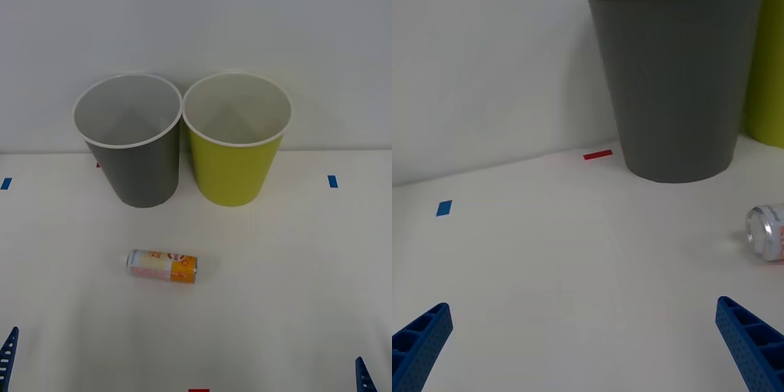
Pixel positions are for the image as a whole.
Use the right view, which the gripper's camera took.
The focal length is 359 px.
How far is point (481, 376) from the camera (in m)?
0.292
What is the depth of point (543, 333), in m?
0.319
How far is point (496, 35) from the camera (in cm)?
49.1
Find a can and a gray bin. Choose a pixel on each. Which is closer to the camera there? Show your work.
Can: at (783, 230), depth ≈ 31.6 cm
Gray bin: at (678, 79), depth ≈ 38.6 cm
Depths: 31.6 < 38.6
Answer: can
